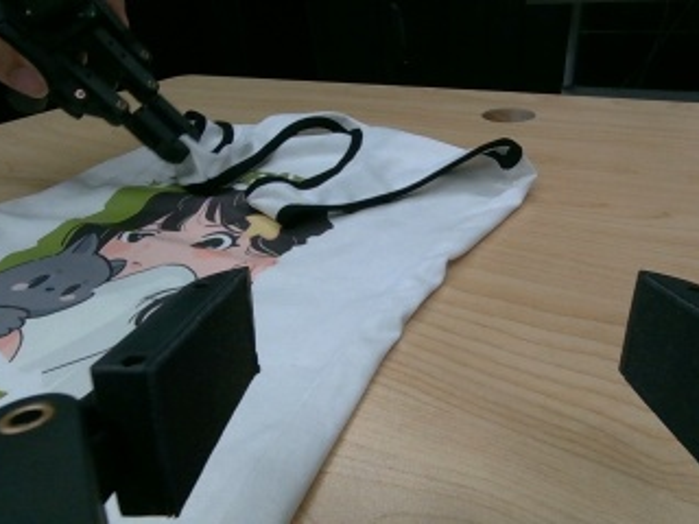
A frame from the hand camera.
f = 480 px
From point [116, 208] to the shirt at [370, 252] it is 19.1 cm.
From point [101, 182] to point [649, 40] it is 191.5 cm.
From point [182, 110] to point [226, 151] it is 25.1 cm.
From point [577, 53] to point [597, 234] it is 175.5 cm.
The camera sees the shirt at [370, 252] at a depth of 24.8 cm.
